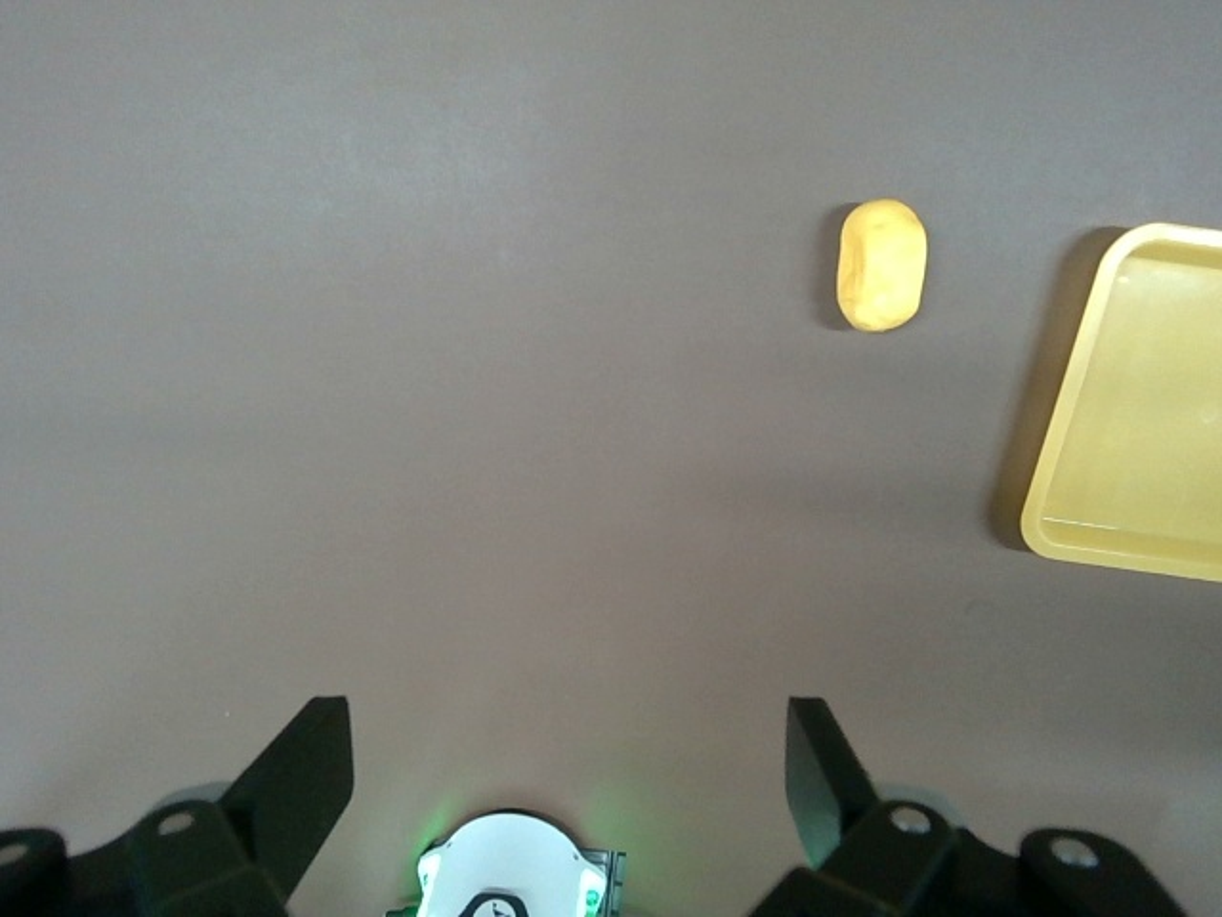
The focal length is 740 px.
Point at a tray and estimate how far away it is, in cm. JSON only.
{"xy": [1125, 438], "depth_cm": 59.0}
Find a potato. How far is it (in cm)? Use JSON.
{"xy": [881, 262], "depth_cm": 53.0}
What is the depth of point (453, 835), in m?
0.730
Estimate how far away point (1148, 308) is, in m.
0.560
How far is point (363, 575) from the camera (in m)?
0.664
